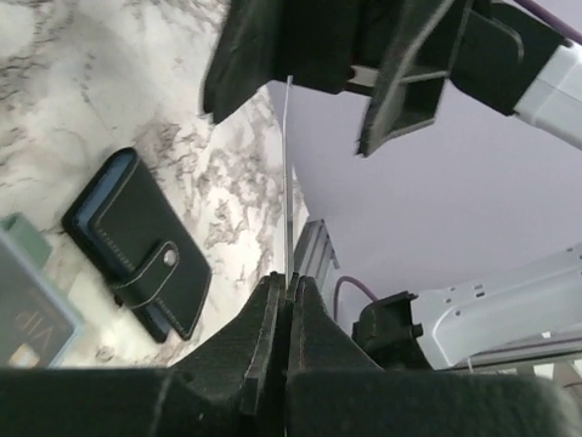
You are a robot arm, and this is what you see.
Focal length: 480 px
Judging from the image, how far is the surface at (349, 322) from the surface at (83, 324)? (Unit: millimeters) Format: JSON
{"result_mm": 618}
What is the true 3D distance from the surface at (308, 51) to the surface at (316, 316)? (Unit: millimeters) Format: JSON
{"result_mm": 175}
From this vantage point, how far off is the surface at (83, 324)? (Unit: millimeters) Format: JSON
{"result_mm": 248}
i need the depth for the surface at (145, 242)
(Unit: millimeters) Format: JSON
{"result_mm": 278}
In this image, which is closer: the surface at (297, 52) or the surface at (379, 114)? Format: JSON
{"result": "surface at (379, 114)"}
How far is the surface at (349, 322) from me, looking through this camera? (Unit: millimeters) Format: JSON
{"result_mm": 816}
